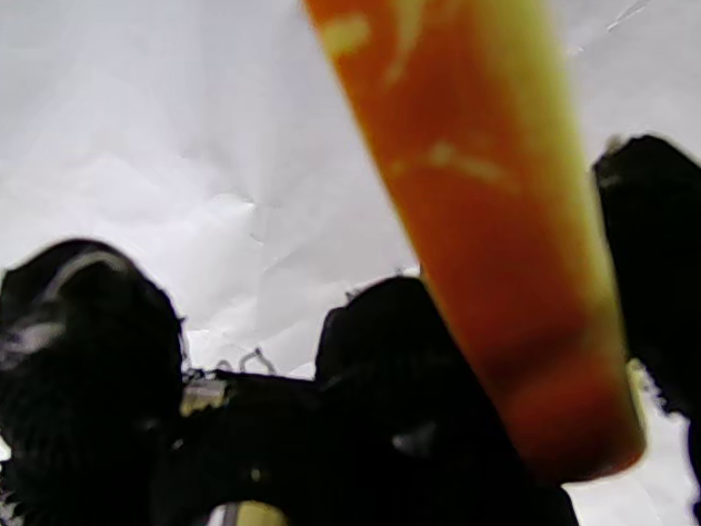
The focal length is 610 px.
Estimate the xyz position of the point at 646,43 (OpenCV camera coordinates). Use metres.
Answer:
(0.305, -0.225, 0.627)

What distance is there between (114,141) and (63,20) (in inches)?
4.82

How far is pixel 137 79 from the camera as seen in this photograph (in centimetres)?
65.1

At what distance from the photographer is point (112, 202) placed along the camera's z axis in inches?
25.61

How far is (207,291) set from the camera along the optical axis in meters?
0.708

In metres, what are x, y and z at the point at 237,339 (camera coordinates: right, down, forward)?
(-0.134, 0.092, 0.725)

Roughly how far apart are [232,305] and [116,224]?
0.518ft

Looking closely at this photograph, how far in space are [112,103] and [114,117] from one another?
0.013 metres

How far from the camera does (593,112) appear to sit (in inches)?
25.07

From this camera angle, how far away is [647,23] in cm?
62.6

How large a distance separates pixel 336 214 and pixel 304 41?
0.197 meters

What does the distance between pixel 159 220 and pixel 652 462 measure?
607 mm

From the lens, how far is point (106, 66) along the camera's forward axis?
2.085 ft

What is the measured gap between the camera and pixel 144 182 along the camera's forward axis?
66.3 cm

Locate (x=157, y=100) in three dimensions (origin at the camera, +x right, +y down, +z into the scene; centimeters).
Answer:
(-20.6, -17.3, 66.3)

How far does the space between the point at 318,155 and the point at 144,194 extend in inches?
7.70

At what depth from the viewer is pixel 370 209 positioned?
0.697 metres

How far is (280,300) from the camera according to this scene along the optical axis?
28.51 inches
